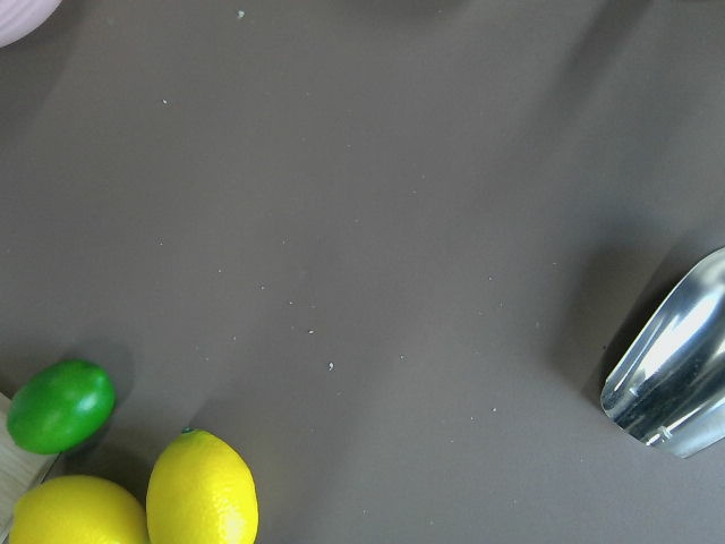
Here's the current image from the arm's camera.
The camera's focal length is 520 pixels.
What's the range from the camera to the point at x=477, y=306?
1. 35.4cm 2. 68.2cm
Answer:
1. 35.4cm
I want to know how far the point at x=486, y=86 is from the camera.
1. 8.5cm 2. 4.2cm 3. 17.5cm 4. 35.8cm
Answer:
4. 35.8cm
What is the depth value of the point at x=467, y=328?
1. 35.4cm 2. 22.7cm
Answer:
1. 35.4cm
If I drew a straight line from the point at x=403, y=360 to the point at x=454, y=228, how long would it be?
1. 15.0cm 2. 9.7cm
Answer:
2. 9.7cm
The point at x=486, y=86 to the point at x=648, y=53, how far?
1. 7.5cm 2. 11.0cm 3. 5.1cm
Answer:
2. 11.0cm
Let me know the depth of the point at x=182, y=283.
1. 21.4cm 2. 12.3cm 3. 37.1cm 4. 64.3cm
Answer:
3. 37.1cm
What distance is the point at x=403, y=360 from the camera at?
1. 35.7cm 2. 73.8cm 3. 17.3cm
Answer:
1. 35.7cm
